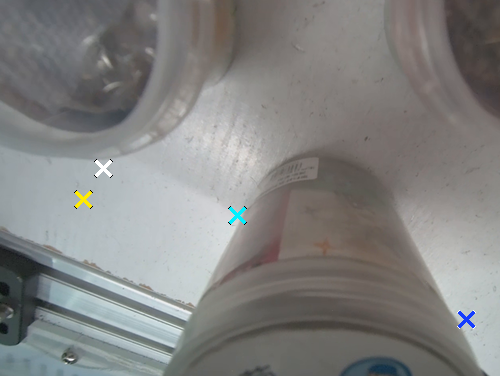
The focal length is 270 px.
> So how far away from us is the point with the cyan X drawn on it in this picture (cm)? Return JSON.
{"estimate_cm": 14.7}
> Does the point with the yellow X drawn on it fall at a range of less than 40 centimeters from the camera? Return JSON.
{"estimate": true}
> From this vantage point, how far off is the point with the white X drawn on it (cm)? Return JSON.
{"estimate_cm": 15.0}
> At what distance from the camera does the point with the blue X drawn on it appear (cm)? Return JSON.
{"estimate_cm": 14.8}
